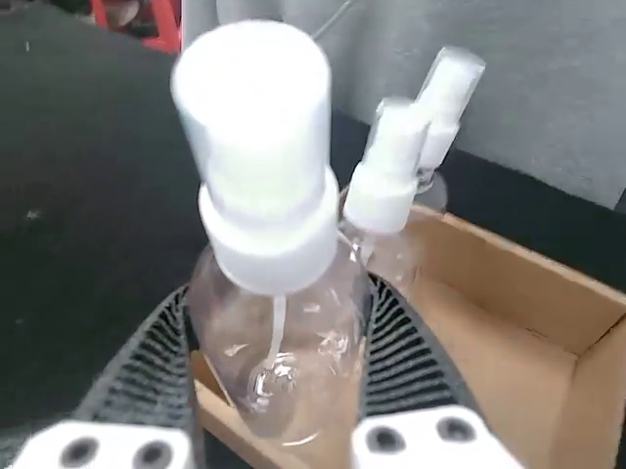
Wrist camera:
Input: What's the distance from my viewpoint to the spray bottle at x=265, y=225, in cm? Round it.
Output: approximately 7 cm
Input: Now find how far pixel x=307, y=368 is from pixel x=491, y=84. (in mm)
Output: approximately 344 mm
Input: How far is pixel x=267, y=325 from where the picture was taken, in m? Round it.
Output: approximately 0.10 m
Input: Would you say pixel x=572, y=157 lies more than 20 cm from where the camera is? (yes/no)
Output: yes
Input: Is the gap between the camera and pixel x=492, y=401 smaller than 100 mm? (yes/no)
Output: no
